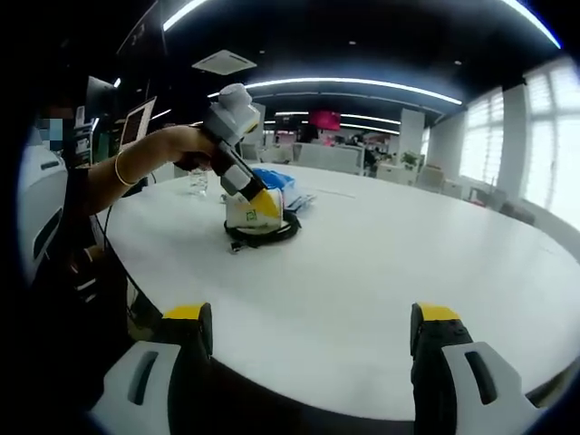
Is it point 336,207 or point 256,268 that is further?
point 336,207

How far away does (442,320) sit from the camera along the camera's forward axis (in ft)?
0.234

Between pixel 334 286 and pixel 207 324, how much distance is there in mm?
155

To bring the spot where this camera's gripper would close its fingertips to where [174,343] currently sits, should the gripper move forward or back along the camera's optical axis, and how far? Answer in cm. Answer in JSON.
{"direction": "back", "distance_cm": 7.2}

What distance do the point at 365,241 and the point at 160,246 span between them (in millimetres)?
348

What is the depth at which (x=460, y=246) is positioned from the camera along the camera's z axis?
33.0cm

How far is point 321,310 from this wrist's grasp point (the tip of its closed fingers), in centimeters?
5.8

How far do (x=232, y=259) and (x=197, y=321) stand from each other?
0.171m

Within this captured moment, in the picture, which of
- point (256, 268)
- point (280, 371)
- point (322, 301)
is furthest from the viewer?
point (256, 268)

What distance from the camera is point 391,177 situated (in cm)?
276.5

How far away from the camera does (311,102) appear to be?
4260 mm

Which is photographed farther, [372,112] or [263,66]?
[372,112]

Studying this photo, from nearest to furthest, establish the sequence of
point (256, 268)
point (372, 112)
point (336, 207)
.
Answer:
point (256, 268), point (336, 207), point (372, 112)

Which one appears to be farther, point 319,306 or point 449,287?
point 449,287

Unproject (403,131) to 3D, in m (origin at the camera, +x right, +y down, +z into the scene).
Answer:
(2.548, -2.339, 4.147)

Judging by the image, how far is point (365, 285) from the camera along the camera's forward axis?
214 millimetres

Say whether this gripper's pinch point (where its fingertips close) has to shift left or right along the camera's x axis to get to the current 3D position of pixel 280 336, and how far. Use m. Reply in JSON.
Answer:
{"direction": "left", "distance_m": 0.034}

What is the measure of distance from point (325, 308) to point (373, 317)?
51 mm

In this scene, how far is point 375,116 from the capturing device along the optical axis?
4.305 metres

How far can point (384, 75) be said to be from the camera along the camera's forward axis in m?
2.678

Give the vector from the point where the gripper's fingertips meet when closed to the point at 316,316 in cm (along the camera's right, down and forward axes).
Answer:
(-0.1, 3.6, 3.9)

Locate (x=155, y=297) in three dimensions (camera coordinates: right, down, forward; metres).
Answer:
(-0.164, 0.083, 0.146)

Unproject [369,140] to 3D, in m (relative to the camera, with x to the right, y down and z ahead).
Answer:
(1.710, -2.207, 4.674)

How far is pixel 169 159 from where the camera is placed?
0.206 metres

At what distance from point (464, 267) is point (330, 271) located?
0.844ft

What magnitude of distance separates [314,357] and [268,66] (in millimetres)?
4208

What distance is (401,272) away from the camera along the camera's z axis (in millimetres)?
242
